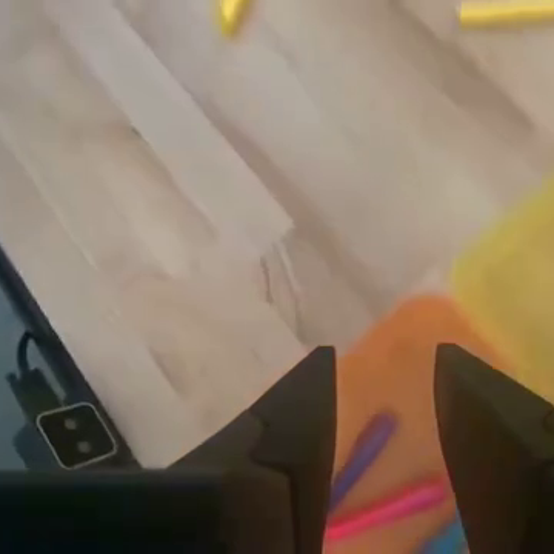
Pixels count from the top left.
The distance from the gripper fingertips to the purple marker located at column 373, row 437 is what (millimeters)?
198 millimeters
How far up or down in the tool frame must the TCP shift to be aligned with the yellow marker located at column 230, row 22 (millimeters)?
101 millimeters up
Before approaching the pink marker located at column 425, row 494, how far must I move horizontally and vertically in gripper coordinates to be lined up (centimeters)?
3.7 centimeters to the right / 15.5 centimeters down
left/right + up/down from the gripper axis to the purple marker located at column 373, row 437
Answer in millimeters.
9 millimeters to the right / 134 millimeters down
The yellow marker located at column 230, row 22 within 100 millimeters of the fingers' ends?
no
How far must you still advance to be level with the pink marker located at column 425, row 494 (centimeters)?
12.3 centimeters
